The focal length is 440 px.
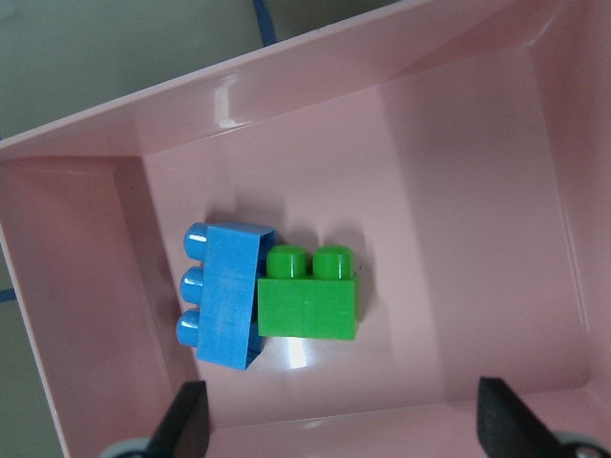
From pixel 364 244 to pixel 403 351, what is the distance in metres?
0.080

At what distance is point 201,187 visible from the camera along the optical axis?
0.329 meters

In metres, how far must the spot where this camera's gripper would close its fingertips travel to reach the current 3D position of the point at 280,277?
0.138

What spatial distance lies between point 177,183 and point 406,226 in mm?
171

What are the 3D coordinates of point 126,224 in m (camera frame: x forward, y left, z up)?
(0.348, 0.142, 0.003)

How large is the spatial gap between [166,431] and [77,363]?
201 millimetres

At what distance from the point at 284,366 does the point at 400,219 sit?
0.140 m

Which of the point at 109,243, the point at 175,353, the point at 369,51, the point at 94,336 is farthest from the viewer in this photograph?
the point at 175,353

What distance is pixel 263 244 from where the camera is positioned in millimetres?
297

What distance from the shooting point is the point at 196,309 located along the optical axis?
1.046 ft

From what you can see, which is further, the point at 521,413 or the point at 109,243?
the point at 109,243

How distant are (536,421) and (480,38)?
0.207m

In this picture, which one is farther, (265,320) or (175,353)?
(175,353)

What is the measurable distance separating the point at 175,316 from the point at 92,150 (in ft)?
0.454

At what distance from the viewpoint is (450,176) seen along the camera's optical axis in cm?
28.8

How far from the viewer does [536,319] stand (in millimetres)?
287

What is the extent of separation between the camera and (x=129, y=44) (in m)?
0.331

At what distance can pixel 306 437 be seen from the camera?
311mm

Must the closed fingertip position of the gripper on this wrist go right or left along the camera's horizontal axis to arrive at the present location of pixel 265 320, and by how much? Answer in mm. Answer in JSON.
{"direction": "left", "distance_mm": 39}

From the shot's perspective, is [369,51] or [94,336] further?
[94,336]

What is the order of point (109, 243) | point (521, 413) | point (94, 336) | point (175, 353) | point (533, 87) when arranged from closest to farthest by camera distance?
1. point (521, 413)
2. point (533, 87)
3. point (94, 336)
4. point (109, 243)
5. point (175, 353)

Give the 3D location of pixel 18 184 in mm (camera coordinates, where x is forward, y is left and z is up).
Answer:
(268, 175, 27)

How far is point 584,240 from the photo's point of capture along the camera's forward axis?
0.258 m

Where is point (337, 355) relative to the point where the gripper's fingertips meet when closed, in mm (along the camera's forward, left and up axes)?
(162, -10, -34)

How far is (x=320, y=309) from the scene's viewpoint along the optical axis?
0.936ft

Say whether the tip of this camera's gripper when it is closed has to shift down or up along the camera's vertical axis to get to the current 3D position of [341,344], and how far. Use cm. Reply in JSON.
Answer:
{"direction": "down", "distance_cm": 2.6}

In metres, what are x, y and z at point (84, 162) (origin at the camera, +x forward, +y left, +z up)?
(0.311, 0.156, 0.047)
